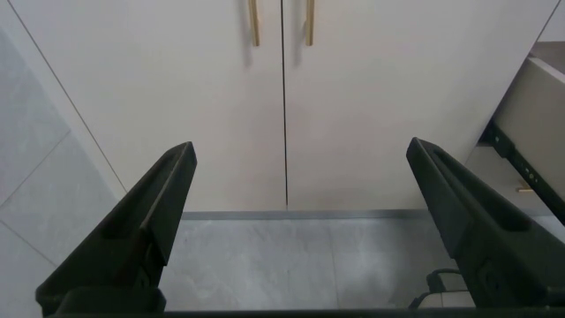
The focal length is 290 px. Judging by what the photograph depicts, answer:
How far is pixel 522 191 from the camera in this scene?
2.120ft

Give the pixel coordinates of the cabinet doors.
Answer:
(353, 106)

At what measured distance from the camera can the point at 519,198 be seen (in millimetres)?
665
